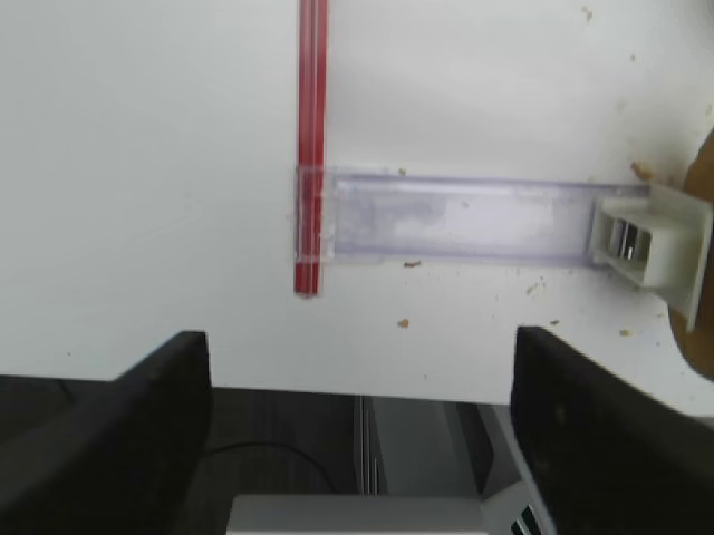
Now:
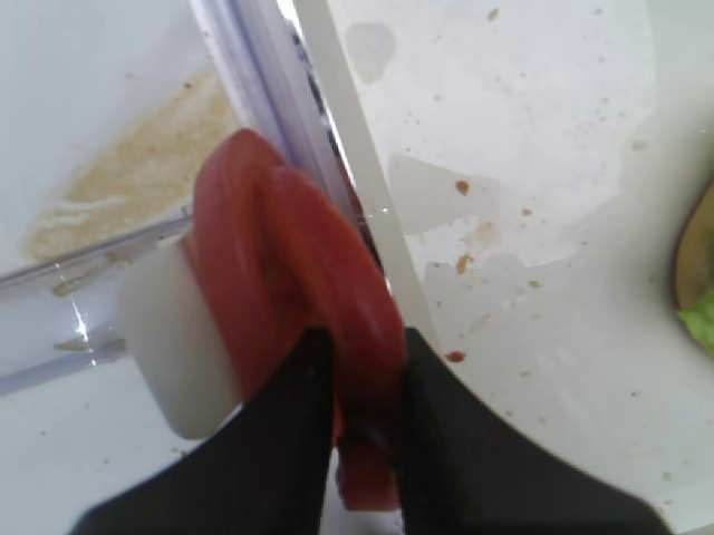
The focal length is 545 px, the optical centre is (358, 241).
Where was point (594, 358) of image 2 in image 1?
out of view
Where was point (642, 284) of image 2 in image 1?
out of view
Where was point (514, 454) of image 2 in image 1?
on the gripper
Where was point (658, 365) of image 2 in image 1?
out of view
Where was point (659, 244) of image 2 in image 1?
out of view
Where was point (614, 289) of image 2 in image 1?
out of view
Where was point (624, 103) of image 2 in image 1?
out of view
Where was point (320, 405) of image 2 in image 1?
on the gripper
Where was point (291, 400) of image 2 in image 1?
on the gripper
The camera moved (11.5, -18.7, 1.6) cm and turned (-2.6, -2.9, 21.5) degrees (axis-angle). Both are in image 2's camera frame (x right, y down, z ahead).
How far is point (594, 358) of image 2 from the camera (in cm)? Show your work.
In image 1: out of view, so can't triangulate
Depth ≈ 17.4 cm
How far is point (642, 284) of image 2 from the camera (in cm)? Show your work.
In image 1: out of view, so can't triangulate
Depth ≈ 16.7 cm
